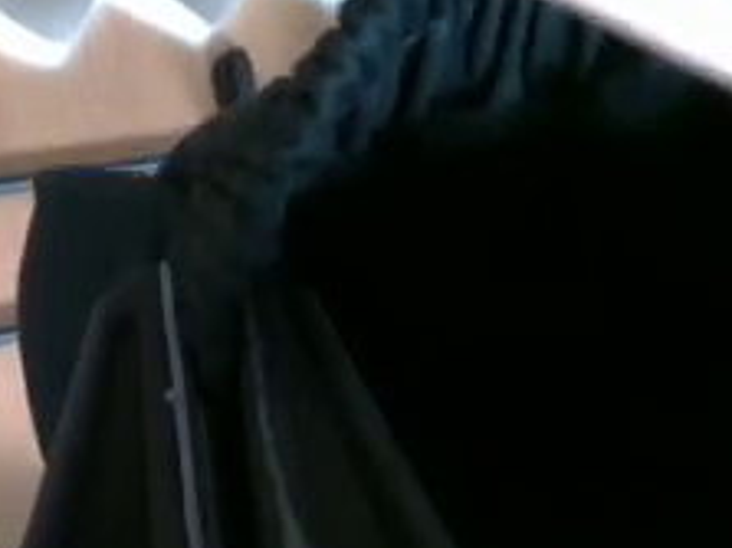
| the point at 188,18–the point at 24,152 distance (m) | 0.27 |
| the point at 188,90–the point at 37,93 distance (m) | 0.18 |
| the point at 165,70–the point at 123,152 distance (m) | 0.12 |
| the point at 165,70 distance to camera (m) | 1.28 |
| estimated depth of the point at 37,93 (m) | 1.21 |
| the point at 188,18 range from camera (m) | 1.31 |
